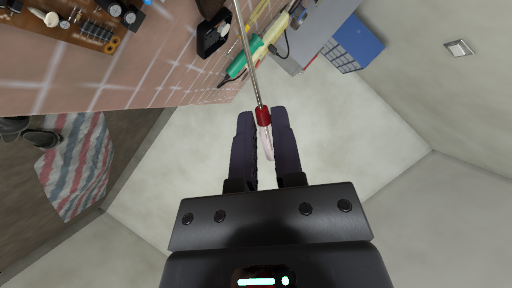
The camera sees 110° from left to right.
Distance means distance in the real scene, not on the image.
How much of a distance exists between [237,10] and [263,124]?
68 millimetres

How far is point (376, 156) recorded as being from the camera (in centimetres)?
204.5

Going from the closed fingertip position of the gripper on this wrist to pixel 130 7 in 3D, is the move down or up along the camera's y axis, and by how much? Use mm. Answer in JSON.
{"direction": "up", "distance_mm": 83}

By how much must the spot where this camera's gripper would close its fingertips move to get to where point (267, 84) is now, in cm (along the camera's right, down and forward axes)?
(11.9, -62.4, 182.9)

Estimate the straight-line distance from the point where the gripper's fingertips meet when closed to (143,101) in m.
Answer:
0.205

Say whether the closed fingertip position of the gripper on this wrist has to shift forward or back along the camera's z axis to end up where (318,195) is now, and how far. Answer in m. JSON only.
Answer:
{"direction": "back", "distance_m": 0.063}

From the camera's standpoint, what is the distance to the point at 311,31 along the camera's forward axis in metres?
0.917

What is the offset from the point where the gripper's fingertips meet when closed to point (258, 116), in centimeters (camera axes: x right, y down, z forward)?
(-0.3, 0.0, -0.4)

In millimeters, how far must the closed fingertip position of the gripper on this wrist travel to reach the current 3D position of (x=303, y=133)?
2010

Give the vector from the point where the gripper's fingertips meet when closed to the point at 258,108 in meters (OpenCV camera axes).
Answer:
(-0.003, -0.006, -0.004)

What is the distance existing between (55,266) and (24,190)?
141.6 centimetres

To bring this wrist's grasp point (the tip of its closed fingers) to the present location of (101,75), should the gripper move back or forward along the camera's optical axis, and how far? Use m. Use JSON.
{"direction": "forward", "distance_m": 0.036}

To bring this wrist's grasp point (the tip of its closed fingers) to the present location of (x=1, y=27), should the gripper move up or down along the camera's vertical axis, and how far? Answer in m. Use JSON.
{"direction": "up", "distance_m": 0.042}

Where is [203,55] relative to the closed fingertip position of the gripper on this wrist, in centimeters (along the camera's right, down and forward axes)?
(-8.2, -11.0, 13.6)

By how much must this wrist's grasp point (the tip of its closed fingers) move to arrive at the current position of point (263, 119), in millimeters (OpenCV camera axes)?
(0, 2, -3)

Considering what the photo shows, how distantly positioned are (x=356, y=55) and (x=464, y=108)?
69.5 centimetres

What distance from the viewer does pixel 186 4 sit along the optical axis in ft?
0.619

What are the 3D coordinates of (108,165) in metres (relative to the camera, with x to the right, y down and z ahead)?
(-1.558, 0.227, 1.915)

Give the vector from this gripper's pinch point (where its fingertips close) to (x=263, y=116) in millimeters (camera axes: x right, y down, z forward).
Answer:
(0, 0, -5)

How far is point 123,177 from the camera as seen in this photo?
250.2 cm
